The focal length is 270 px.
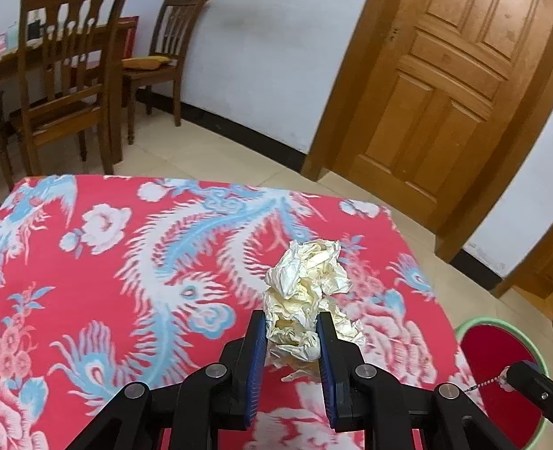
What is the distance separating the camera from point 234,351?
85 millimetres

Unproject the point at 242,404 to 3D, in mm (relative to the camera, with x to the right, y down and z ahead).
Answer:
(-10, 48, 61)

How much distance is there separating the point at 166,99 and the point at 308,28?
3.744 feet

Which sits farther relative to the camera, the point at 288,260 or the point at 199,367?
the point at 199,367

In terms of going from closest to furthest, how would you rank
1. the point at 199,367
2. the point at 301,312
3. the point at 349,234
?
1. the point at 301,312
2. the point at 199,367
3. the point at 349,234

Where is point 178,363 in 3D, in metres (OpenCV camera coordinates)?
(-0.074, 0.100, 0.172)

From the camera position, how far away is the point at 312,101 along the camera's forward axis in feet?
4.271

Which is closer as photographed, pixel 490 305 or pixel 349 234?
pixel 349 234

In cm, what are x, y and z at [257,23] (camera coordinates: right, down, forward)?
(-12.6, -111.7, 119.9)

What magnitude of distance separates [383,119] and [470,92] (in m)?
0.521

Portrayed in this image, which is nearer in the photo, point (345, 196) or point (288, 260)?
point (288, 260)

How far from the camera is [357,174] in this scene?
5.143ft

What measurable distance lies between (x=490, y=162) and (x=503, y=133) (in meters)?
0.185

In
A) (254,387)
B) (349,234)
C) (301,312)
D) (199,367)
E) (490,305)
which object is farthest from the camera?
(490,305)

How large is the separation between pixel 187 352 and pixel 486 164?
1.560 m

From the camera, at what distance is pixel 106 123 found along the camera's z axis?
0.897 m

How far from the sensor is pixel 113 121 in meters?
1.073

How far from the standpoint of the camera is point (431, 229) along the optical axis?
1459mm

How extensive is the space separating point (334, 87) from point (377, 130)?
37.6 centimetres

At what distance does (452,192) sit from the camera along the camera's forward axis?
4.262 feet

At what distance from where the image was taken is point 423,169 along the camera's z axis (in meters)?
1.341

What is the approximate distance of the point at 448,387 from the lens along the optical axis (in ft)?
0.183

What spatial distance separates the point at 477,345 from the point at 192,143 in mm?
1639
